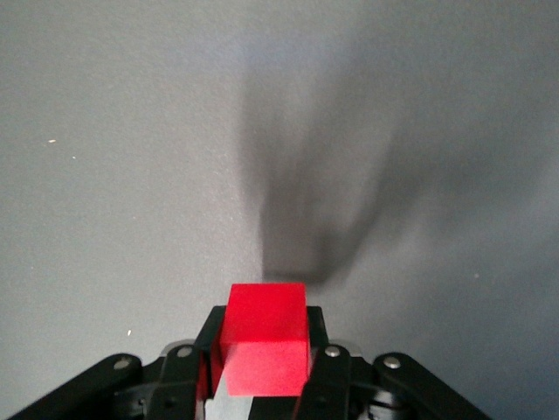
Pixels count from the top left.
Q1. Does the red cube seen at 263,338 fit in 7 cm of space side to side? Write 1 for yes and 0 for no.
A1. 1

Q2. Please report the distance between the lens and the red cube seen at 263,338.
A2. 5.1 in

